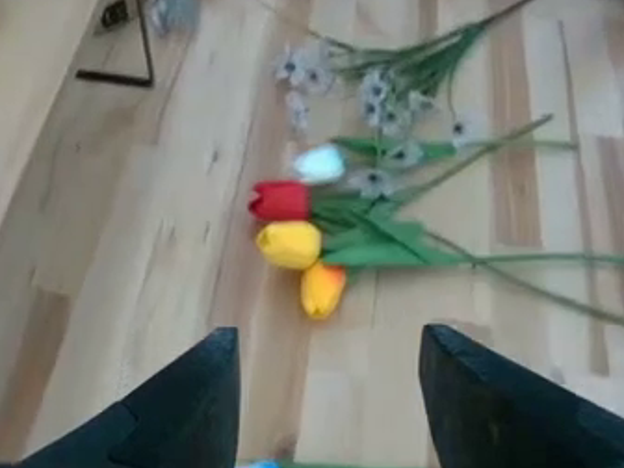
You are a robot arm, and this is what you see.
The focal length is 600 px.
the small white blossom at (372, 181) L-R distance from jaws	6 centimeters to the right
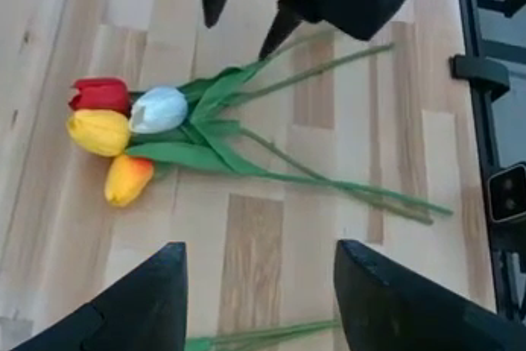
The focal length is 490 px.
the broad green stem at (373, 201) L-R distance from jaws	12 centimeters to the right
